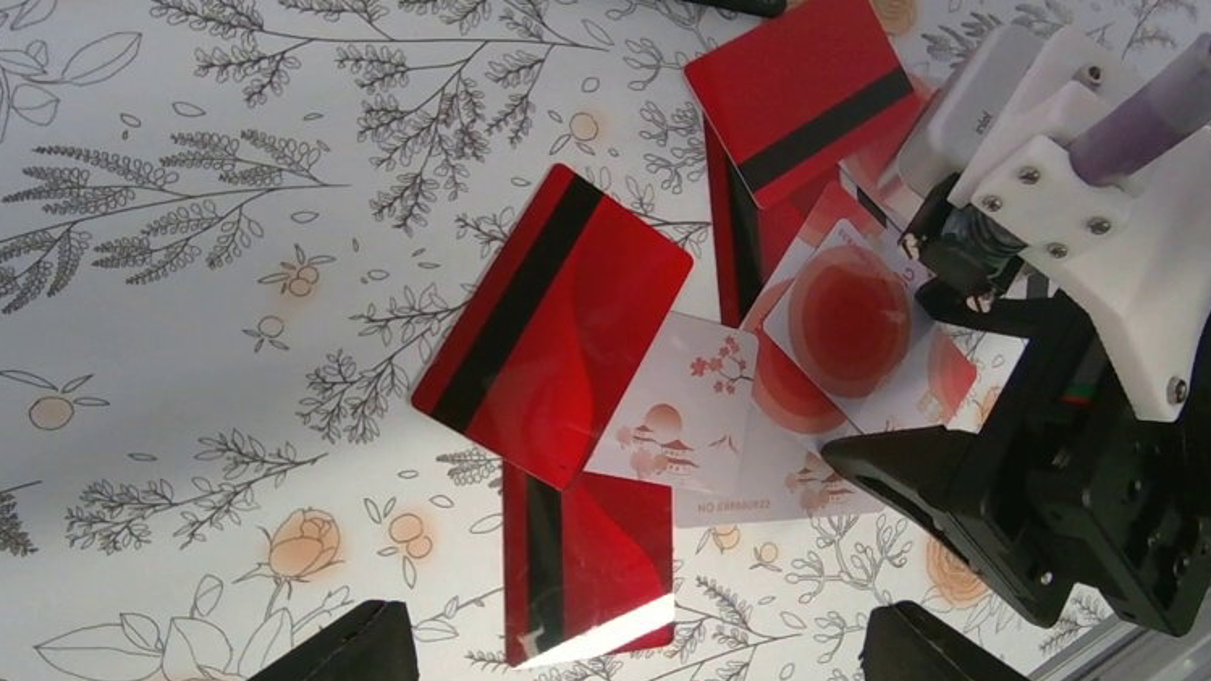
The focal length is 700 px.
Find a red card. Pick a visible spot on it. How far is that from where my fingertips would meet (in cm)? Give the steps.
Where the fingertips would meet: pixel (643, 639), depth ≈ 9.5 cm
Red card: pixel (524, 380), depth ≈ 20.5 cm
Ahead = object depth − fingertip depth = 20.5 − 9.5 = 11.0 cm
Right of the fingertips ≈ -3.3 cm
Down from the fingertips ≈ -3.6 cm
Total distance = √(ahead² + right² + down²) = √(11.0² + (-3.3)² + (-3.6)²) = 12.0 cm
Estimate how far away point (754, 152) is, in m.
0.238
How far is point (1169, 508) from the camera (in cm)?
15.9
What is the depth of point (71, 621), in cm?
16.5
